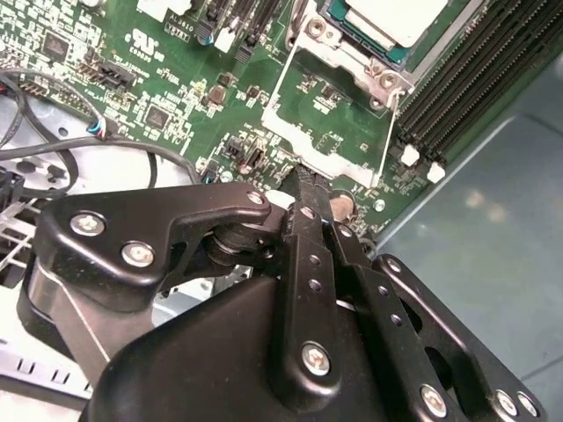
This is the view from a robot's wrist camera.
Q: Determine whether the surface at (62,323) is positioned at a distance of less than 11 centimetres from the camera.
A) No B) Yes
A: B) Yes
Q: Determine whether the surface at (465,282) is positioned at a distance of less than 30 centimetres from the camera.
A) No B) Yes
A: B) Yes
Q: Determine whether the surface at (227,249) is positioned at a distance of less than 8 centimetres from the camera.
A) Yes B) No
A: B) No
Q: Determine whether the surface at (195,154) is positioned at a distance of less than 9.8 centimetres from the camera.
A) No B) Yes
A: A) No
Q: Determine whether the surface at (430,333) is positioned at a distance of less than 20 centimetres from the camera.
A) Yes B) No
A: A) Yes
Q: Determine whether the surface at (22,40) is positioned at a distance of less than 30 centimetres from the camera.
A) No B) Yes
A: B) Yes
